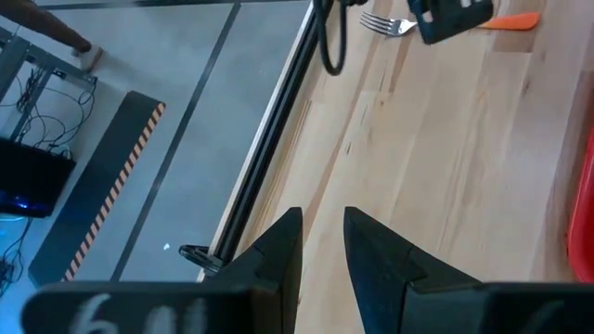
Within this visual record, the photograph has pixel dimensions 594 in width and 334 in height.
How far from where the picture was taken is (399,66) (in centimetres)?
39.7

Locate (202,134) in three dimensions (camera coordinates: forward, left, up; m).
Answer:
(1.817, 0.582, 0.215)

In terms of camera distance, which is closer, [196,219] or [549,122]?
[549,122]

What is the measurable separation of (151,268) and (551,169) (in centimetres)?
185.3

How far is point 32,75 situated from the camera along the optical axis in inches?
99.68

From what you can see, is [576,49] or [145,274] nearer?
[576,49]

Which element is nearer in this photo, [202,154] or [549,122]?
[549,122]

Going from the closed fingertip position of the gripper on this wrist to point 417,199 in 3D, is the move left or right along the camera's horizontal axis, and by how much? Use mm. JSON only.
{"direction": "right", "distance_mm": 123}

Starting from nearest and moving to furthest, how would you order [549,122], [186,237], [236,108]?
1. [549,122]
2. [186,237]
3. [236,108]

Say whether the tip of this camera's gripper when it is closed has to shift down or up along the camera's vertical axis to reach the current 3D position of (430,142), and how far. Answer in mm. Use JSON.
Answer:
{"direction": "up", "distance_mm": 51}

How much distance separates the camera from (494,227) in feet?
0.980

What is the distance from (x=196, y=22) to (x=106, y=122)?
3.428 feet

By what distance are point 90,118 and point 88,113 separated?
0.062 meters

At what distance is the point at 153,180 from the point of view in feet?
6.215

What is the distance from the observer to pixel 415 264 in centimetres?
6.5

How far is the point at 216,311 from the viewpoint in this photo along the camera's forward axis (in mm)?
36

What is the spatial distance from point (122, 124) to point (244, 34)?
1.149 m

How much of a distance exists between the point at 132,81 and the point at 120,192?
0.914 meters

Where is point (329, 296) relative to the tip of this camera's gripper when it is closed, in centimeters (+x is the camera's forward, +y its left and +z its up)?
(24.0, -2.6, -12.9)

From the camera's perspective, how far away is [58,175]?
231.4 cm

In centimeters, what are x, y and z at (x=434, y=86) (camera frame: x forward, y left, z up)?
(36.8, -16.7, 10.2)

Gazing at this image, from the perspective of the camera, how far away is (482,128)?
33.0 centimetres

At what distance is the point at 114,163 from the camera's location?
212.9 cm

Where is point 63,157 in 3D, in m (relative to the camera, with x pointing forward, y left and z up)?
(2.358, 1.867, 0.098)

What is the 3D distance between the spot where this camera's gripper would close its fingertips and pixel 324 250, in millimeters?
271

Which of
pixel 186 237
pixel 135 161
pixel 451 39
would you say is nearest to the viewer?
pixel 451 39

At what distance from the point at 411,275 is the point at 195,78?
7.098 ft
